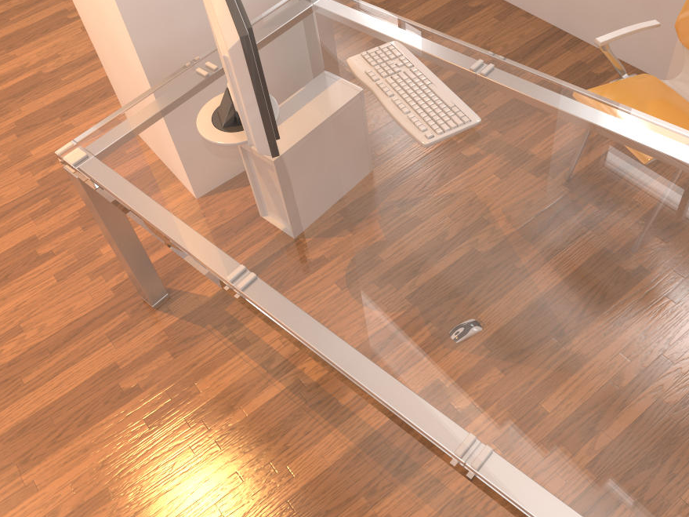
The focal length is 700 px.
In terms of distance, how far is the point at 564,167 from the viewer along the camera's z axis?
5.79ft

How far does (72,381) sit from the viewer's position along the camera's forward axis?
2433 mm

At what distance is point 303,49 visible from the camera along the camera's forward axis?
2214 millimetres

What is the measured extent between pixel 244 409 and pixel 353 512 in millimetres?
500

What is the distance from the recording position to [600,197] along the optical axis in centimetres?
169

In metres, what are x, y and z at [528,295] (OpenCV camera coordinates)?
(0.41, 0.08, 1.54)

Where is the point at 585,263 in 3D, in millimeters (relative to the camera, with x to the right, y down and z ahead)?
(546, 12, 1572)

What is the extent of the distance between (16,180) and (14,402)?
1.16 metres

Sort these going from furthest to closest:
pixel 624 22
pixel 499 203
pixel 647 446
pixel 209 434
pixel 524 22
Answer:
1. pixel 524 22
2. pixel 624 22
3. pixel 209 434
4. pixel 499 203
5. pixel 647 446

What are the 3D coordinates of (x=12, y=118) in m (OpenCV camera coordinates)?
(-1.63, -0.69, 3.42)

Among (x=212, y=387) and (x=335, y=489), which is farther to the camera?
(x=212, y=387)

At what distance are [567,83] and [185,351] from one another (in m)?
1.53

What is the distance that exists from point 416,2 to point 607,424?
2.84 metres

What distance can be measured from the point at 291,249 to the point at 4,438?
4.37ft

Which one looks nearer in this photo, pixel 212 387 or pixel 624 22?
pixel 212 387

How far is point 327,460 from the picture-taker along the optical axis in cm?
214

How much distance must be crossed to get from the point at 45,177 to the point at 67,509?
5.14 feet

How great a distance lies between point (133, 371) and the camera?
2428 mm

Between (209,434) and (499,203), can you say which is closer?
(499,203)

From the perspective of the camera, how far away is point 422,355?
1.48 m

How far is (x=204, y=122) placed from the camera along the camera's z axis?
2.03 metres

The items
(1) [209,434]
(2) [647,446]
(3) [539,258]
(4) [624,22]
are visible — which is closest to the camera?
(2) [647,446]

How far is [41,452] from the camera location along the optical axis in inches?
89.7
